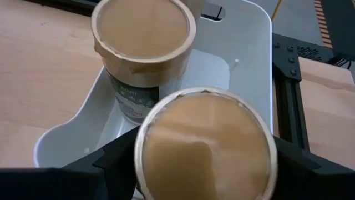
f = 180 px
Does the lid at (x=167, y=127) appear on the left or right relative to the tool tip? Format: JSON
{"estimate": "left"}

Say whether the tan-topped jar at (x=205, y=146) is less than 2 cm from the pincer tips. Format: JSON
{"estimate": false}

